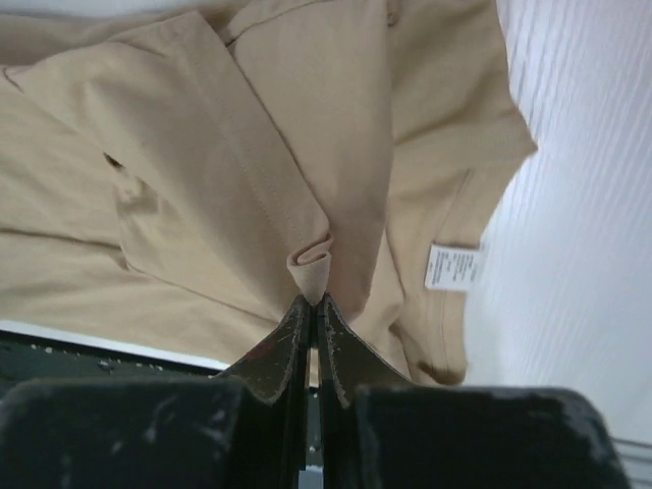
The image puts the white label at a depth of 25 centimeters.
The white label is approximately 3 centimeters in width.
